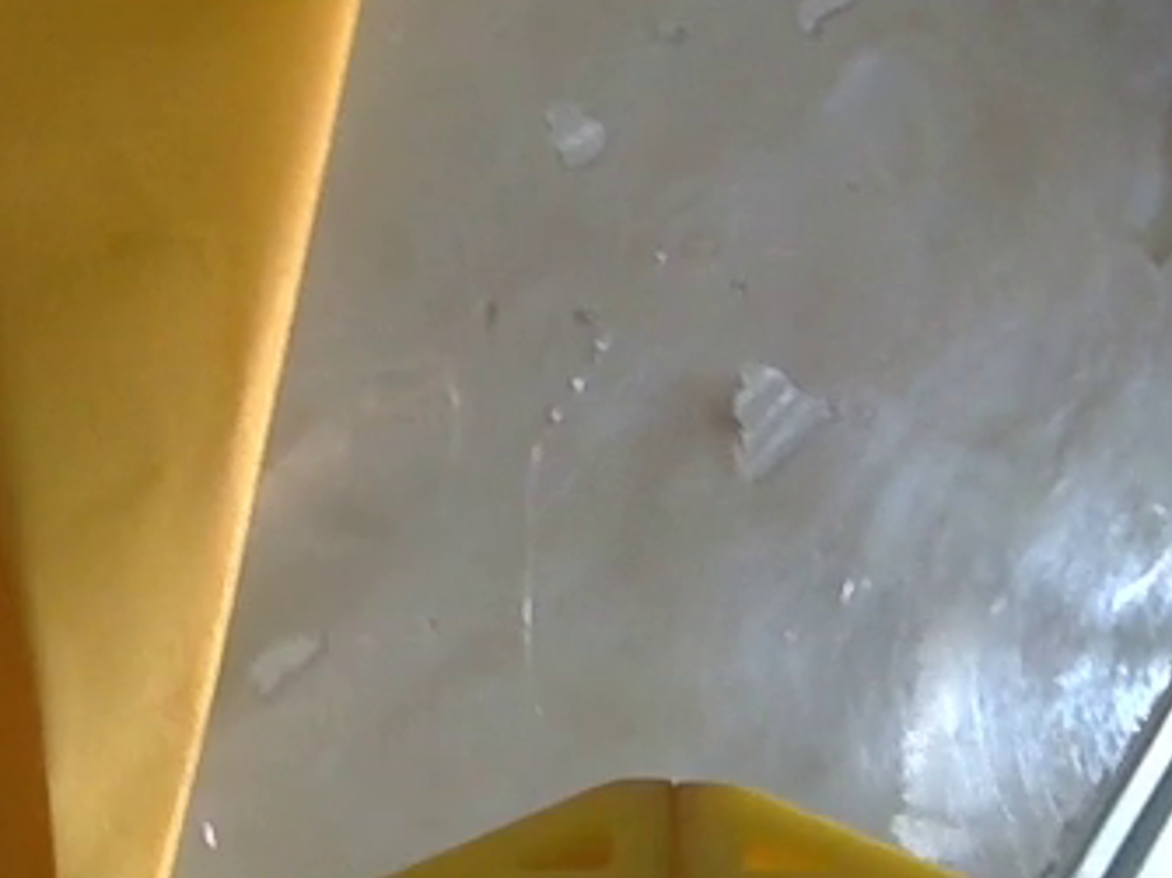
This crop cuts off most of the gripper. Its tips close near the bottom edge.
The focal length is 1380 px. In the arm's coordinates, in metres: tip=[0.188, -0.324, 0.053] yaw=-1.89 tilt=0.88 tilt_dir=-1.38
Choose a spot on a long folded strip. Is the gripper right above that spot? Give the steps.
Long folded strip: pixel (61, 197)
Spot straight below the gripper: (345, 715)
Error right in the image ~ -0.025 m
Error up in the image ~ 0.044 m
Image right, in the arm's axes = (cos(yaw), sin(yaw)) = (cos(-1.89), sin(-1.89)) = (-0.314, -0.949)
Image up, in the arm's axes = (-sin(yaw), cos(yaw)) = (0.949, -0.314)
Move = error right * image right + error up * image up = -0.025 * (-0.314, -0.949) + 0.044 * (0.949, -0.314) = (0.050, 0.010) m
New position = tip + move = (0.188, -0.324) + (0.050, 0.010) = (0.238, -0.314) m
Length of the move = sqrt(0.050**2 + 0.010**2) = 0.051 m
Lined up (within 0.02 m)? 0.051 >= 0.02, so no
